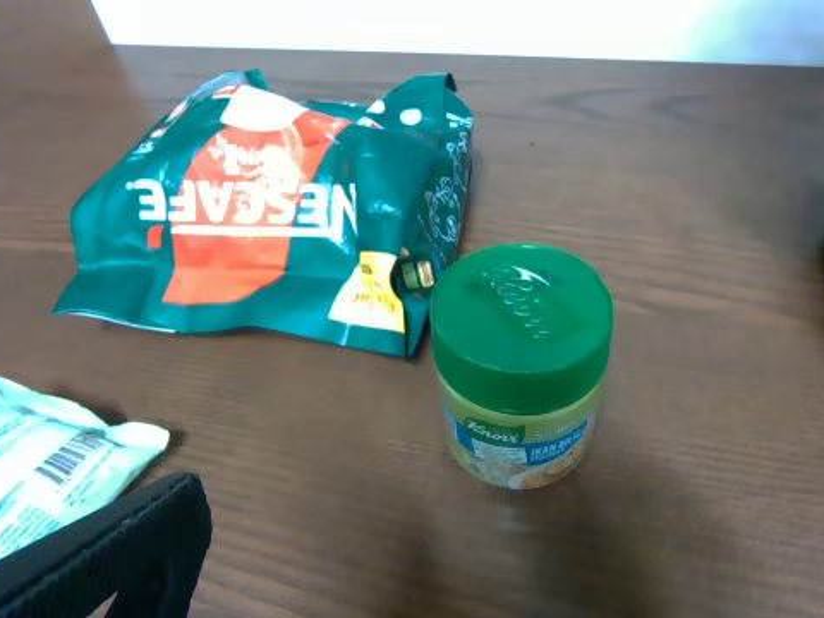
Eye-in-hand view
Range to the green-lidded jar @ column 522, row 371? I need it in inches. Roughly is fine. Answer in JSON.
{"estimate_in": 7}
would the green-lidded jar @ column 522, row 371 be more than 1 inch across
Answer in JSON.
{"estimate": true}
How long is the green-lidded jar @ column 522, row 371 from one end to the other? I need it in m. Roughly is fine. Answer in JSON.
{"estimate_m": 0.10}
